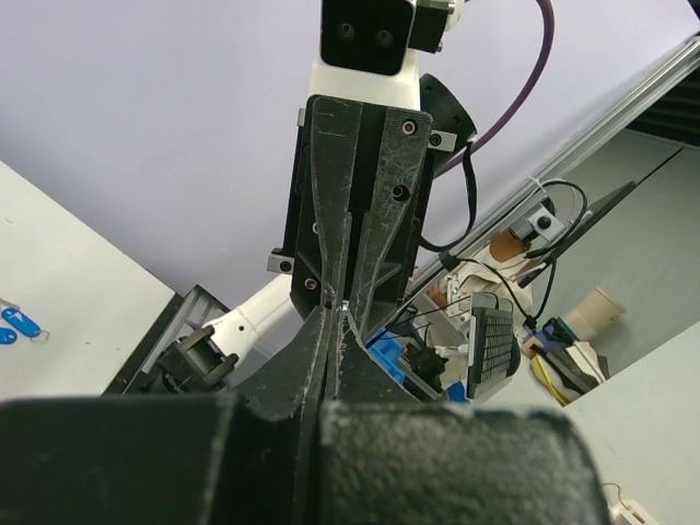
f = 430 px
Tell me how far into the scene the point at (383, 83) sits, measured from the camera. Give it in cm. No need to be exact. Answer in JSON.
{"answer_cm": 21}
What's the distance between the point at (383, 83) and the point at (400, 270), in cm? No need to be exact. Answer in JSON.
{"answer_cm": 9}
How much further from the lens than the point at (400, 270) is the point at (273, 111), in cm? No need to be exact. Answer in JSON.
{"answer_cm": 49}
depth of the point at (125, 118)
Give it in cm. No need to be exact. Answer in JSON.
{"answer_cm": 71}
